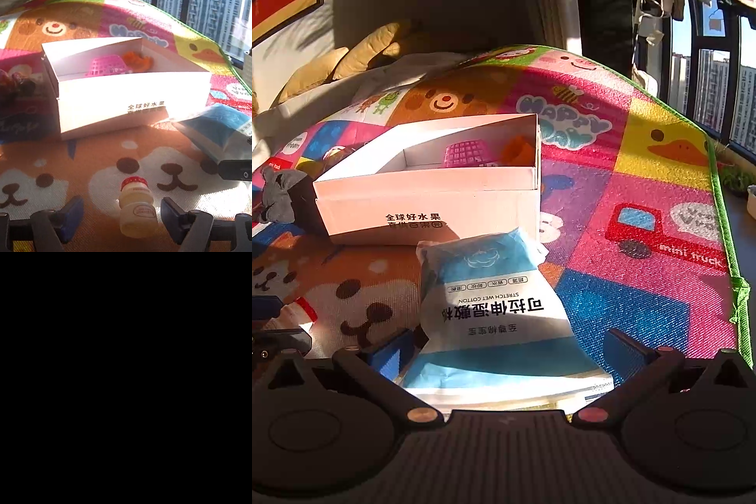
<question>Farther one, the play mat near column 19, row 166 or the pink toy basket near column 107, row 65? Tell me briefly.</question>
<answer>The pink toy basket, by depth.</answer>
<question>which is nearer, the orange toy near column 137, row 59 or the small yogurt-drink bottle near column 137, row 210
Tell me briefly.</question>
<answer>The small yogurt-drink bottle, it seems.</answer>
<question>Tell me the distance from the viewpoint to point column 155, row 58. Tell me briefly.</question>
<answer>Depth: 38.0 cm.</answer>
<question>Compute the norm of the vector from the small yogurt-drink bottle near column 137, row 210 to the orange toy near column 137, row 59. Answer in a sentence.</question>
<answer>It's about 33.6 cm.</answer>
